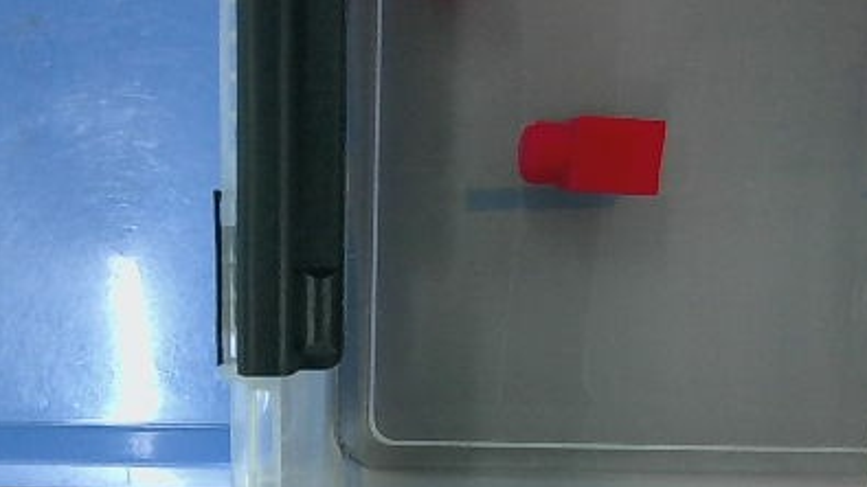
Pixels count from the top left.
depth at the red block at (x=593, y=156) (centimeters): 43
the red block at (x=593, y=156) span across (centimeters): 3
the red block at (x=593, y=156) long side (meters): 0.06
